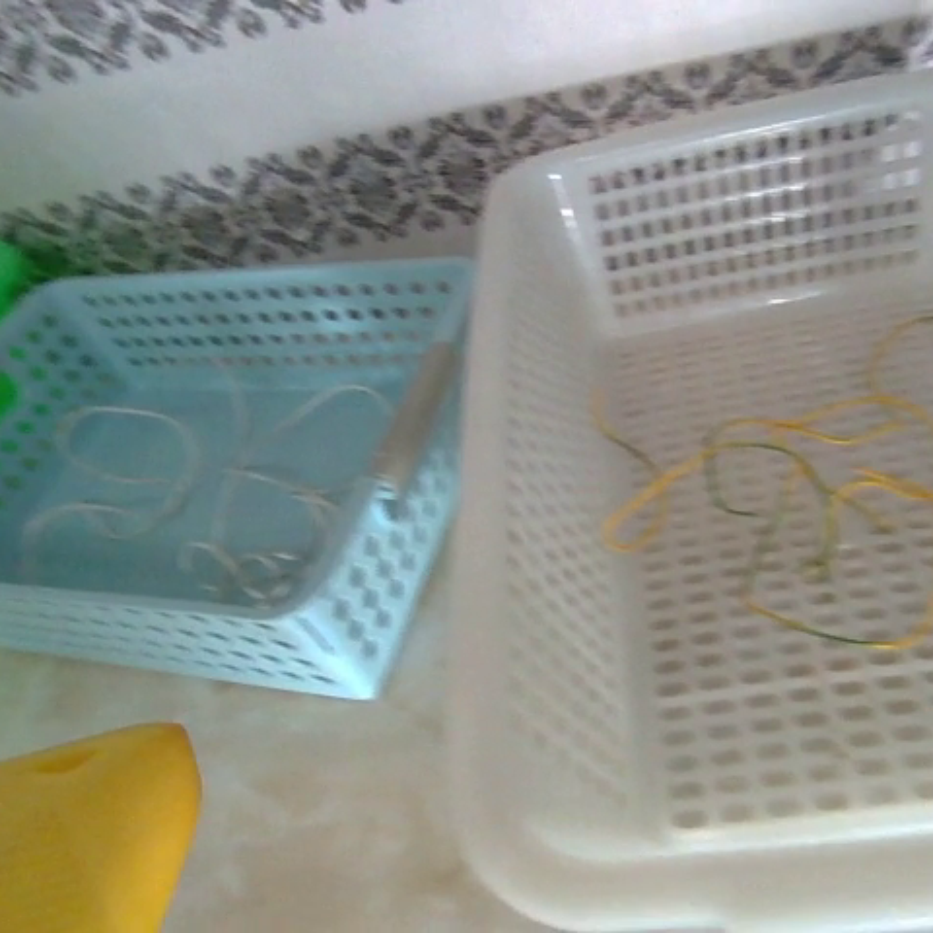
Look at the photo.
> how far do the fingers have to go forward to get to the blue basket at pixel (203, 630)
16.5 cm
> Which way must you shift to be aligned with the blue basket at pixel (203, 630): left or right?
left
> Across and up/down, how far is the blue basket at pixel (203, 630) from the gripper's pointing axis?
13.8 cm to the left, then 10.6 cm down
